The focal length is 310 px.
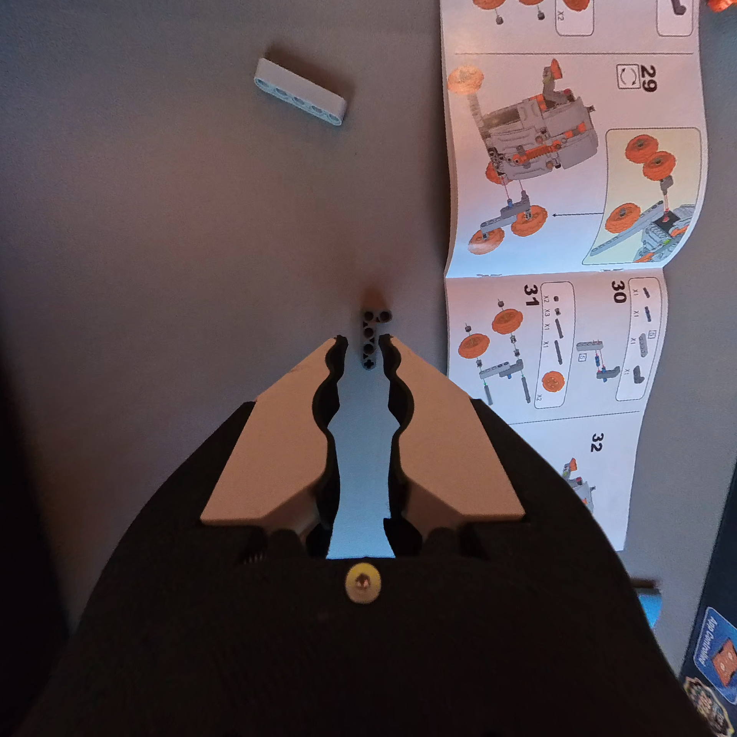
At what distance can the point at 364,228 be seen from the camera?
15.2 cm

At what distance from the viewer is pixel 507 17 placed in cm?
13.7

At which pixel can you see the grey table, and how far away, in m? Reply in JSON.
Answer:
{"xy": [179, 239], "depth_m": 0.145}

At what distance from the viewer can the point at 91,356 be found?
15.1cm

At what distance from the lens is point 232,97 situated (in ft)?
0.45

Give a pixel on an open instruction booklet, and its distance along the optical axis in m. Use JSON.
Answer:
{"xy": [558, 191], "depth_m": 0.142}

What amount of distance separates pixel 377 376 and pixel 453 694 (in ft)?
0.44

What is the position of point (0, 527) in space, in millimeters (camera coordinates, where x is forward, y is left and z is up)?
(148, 177, -76)

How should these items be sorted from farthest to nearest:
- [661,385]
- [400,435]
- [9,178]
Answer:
[661,385] > [9,178] > [400,435]

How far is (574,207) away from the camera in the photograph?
0.14 m

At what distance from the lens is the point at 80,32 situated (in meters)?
0.12

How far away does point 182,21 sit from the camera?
12.8cm

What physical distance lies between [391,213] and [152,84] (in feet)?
0.38

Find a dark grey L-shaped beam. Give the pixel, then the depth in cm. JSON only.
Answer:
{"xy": [370, 339], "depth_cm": 15.8}

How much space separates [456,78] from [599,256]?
0.357ft

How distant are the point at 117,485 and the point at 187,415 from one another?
0.06 metres

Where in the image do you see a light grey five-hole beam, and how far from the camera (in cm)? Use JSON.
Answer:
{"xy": [299, 91], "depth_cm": 13.1}

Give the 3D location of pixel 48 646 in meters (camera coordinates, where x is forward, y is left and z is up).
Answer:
(0.169, 0.175, -0.152)

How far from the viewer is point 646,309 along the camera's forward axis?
0.556 ft

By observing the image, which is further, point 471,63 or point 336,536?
point 336,536

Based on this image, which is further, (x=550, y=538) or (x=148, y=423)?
(x=148, y=423)
